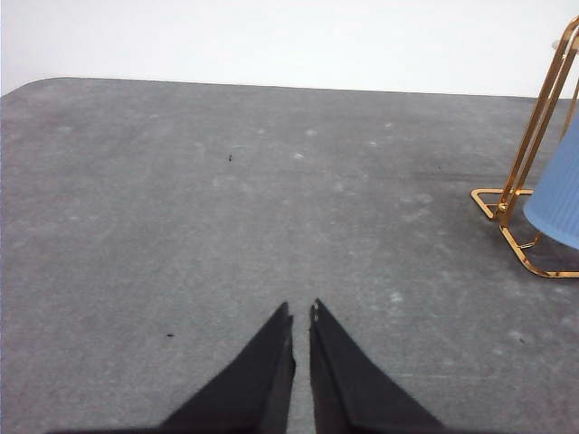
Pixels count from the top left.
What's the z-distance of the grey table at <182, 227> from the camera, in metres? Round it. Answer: 0.35
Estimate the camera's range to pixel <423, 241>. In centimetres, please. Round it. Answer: 35
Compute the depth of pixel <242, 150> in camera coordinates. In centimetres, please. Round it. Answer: 48
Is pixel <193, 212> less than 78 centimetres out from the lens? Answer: yes
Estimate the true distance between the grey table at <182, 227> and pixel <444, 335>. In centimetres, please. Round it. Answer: 22
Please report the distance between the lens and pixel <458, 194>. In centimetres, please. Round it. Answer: 42
